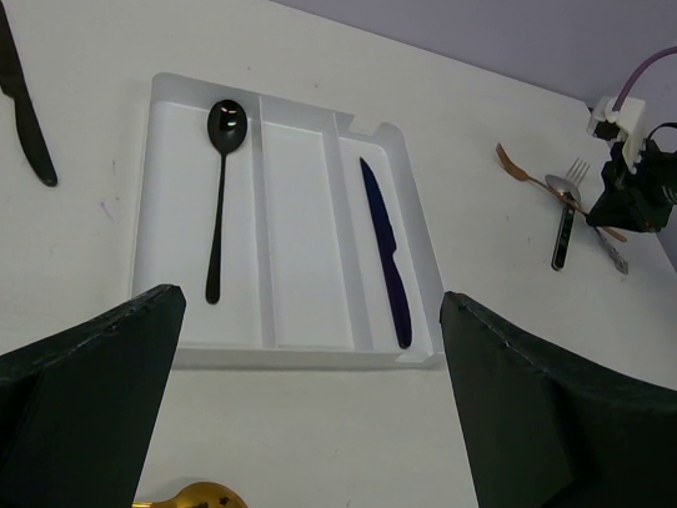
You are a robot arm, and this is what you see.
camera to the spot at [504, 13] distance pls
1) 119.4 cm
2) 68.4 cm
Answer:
2)
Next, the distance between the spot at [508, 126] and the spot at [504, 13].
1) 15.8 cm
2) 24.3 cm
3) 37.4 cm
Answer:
1)
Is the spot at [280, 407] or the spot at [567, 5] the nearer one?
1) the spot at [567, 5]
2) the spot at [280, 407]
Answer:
2)
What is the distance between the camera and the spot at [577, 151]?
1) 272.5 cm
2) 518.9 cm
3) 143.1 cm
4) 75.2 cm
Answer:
4)
